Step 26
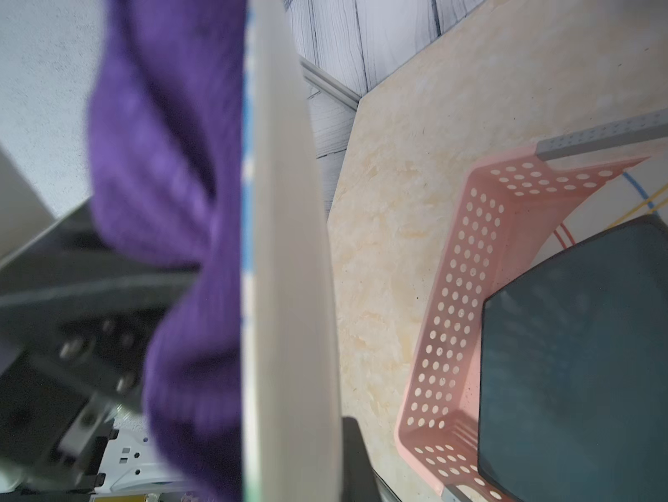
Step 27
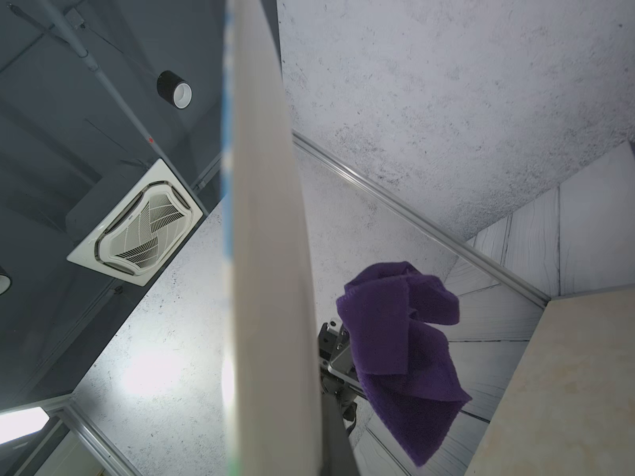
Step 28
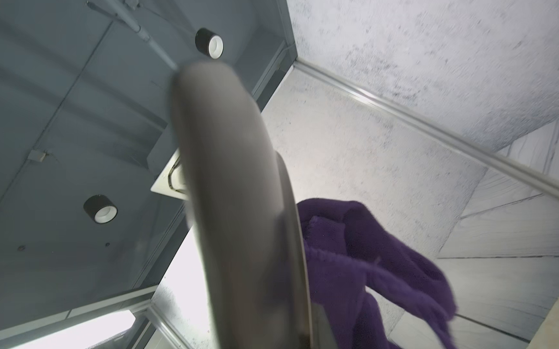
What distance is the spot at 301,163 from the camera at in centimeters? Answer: 71.6
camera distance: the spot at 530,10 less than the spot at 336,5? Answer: Yes.
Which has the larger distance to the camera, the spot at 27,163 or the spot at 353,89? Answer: spot at 27,163
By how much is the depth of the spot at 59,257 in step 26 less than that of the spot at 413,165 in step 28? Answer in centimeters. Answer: 56.5
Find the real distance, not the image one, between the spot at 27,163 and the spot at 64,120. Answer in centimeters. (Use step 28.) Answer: 36.4
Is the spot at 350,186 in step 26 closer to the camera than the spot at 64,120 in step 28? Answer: Yes.
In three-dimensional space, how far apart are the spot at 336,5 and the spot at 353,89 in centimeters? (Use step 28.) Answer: 23.6
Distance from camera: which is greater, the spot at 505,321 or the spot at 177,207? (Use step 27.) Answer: spot at 177,207
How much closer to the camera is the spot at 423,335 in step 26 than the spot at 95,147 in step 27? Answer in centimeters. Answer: 151.1
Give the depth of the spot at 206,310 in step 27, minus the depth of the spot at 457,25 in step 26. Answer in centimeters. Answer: 19.0
